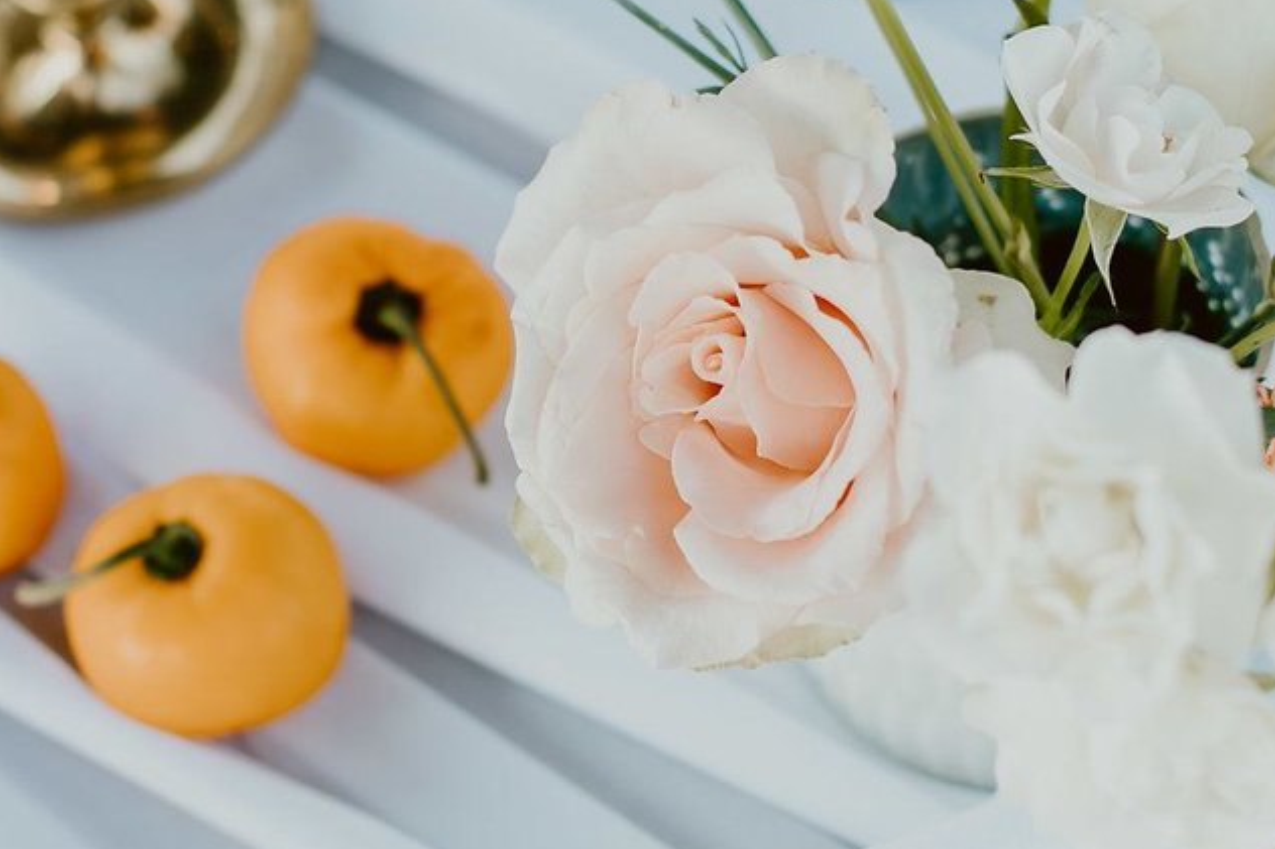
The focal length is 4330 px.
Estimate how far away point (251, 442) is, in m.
0.848
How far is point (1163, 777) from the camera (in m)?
0.573
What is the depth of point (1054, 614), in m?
0.570
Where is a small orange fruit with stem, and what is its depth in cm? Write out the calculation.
Location: (206, 603)
Edges: (15, 597), (345, 597)
Apparent size = 345 - 15 = 330 px
Real size ≈ 6.0 cm
Distance from the camera = focal length × real size / apparent size = 4330 × 6.0 / 330 = 78.7 cm
